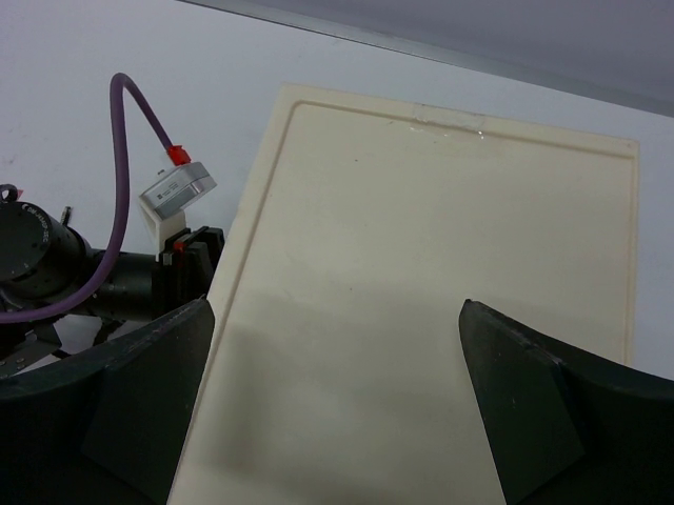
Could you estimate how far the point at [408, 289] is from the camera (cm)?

17.1

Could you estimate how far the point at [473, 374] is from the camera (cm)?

13.3

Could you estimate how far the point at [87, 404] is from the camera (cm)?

7.7

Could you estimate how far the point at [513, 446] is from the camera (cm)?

10.3

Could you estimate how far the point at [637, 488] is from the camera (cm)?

6.3

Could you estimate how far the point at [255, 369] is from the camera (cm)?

16.5

